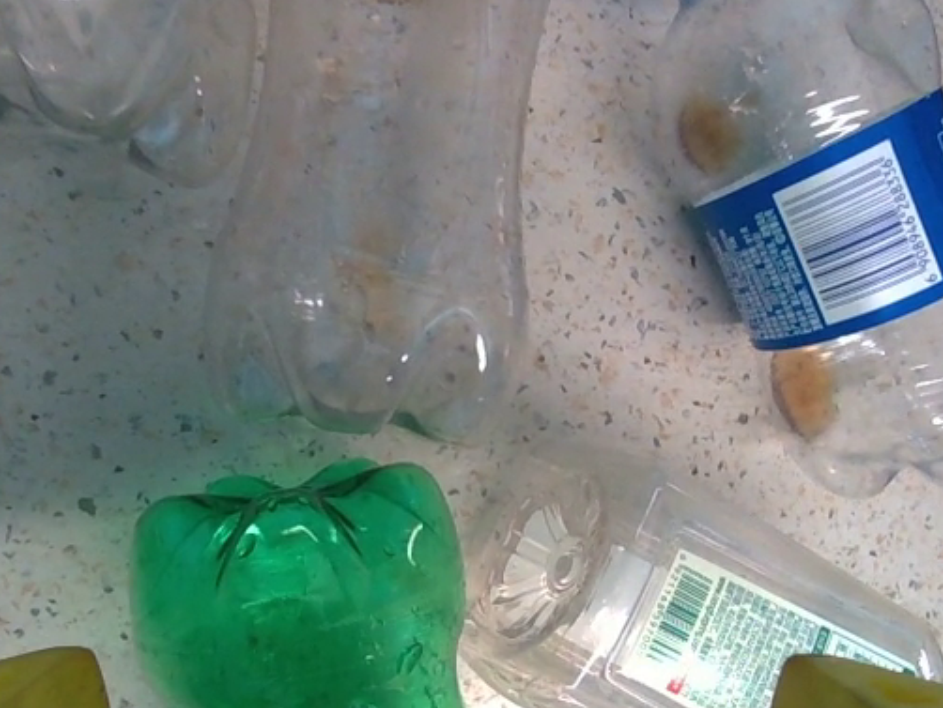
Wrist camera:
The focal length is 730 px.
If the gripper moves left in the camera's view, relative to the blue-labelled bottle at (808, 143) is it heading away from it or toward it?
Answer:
away from it
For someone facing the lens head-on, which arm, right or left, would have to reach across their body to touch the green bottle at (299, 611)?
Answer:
left
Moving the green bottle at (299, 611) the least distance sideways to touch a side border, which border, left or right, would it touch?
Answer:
left
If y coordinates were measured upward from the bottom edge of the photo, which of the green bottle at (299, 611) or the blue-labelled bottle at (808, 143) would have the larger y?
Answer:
the blue-labelled bottle
